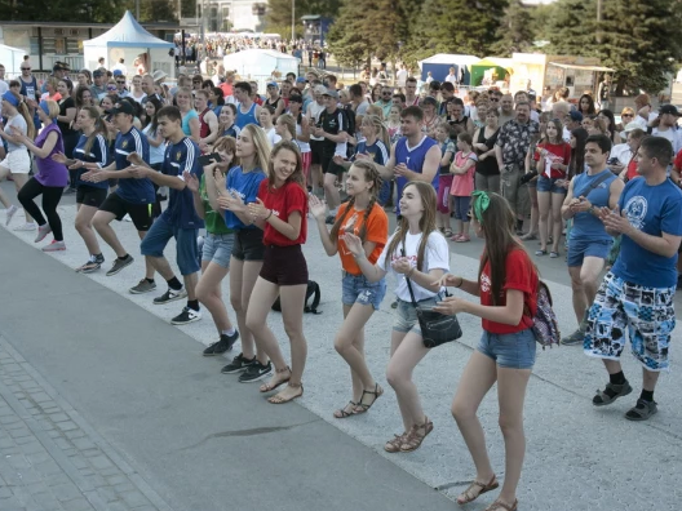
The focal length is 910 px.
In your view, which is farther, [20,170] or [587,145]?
[20,170]

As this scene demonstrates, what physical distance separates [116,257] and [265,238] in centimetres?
541

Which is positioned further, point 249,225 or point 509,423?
point 249,225

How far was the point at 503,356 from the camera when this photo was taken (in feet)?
16.0

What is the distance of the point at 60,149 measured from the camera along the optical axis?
37.9ft

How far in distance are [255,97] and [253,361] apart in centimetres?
1038

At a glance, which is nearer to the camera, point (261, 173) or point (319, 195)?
point (261, 173)

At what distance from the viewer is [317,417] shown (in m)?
6.51

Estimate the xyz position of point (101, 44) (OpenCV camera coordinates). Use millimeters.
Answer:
(-10105, -8907, 38534)

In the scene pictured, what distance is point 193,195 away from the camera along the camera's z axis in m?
8.23

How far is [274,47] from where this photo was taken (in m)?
77.0

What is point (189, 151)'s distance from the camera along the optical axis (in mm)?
8603

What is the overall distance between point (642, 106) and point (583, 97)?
1.03 meters

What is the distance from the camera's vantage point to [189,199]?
8.55m

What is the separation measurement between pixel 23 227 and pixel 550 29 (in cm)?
4048

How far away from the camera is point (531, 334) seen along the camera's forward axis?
16.1 ft

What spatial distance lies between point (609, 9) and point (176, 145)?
40974mm

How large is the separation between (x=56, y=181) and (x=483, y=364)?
8.00 metres

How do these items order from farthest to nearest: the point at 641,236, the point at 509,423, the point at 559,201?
1. the point at 559,201
2. the point at 641,236
3. the point at 509,423

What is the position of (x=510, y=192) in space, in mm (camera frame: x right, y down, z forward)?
(2346, -865, 12558)

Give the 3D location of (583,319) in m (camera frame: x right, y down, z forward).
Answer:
(2.14, 0.56, 8.02)

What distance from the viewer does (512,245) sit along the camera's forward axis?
4.80m

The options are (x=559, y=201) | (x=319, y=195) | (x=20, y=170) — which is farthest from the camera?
(x=319, y=195)
